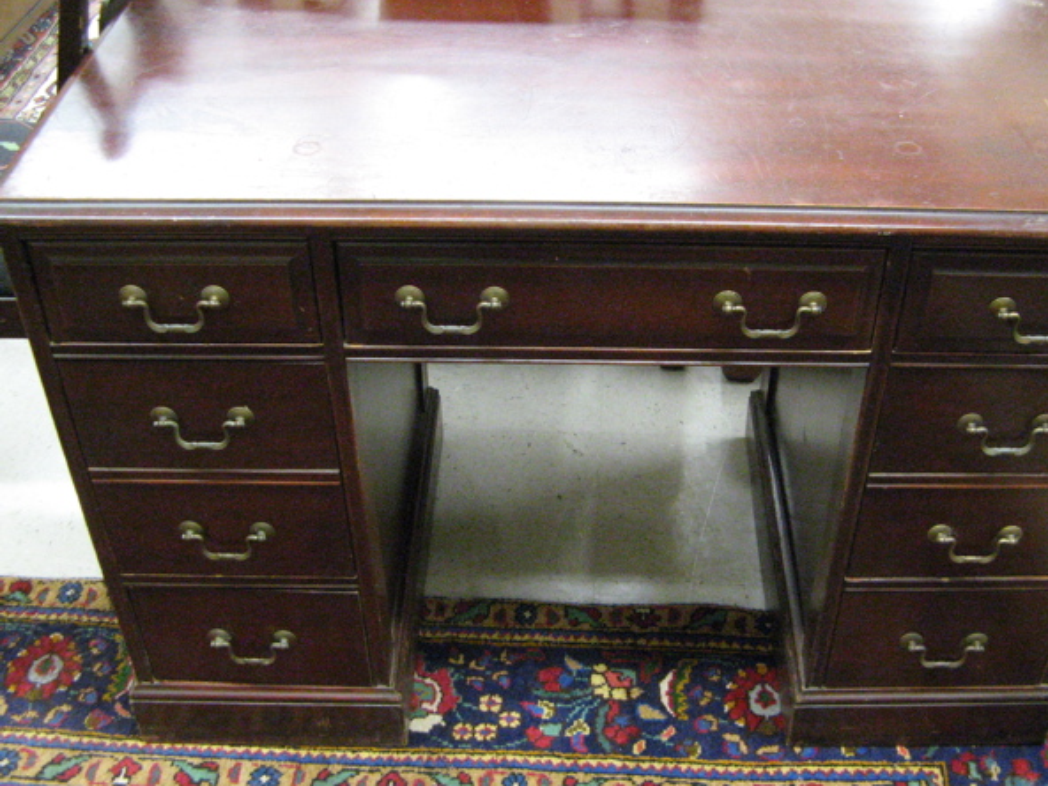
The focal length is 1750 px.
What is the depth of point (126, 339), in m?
1.89
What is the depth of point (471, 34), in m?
2.09
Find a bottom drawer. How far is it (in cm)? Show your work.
Location: (252, 636)
Edges: (138, 627), (365, 645)
Apparent size = √((365 − 138)² + (645 − 627)²) = 228 px
True size ≈ 28.3 cm
Distance = focal length × true size / apparent size = 1750 × 28.3 / 228 = 217.2 cm
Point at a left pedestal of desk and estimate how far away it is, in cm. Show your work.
Location: (234, 485)
Edges: (142, 245), (337, 744)
Apparent size = √((337 − 142)² + (744 − 245)²) = 536 px
True size ≈ 62.4 cm
Distance = focal length × true size / apparent size = 1750 × 62.4 / 536 = 203.7 cm
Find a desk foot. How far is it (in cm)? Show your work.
Location: (271, 716)
Edges: (133, 712), (402, 719)
Apparent size = √((402 − 133)² + (719 − 712)²) = 269 px
True size ≈ 34.6 cm
Distance = focal length × true size / apparent size = 1750 × 34.6 / 269 = 225.1 cm
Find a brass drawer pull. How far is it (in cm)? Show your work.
Location: (739, 308)
Edges: (714, 307), (825, 310)
Apparent size = √((825 − 714)² + (310 − 307)²) = 111 px
True size ≈ 11.9 cm
Distance = focal length × true size / apparent size = 1750 × 11.9 / 111 = 187.6 cm
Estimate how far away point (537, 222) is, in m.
1.79
